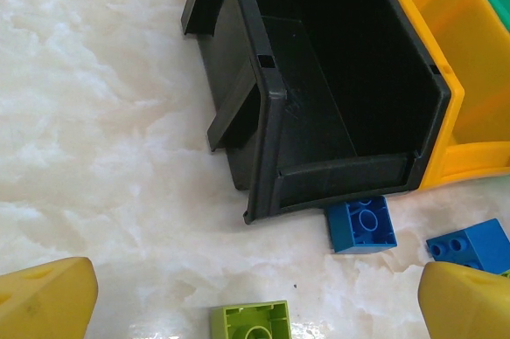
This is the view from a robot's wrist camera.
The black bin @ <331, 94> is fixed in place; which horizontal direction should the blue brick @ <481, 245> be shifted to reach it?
left
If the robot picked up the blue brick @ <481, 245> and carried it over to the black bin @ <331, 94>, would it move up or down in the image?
up
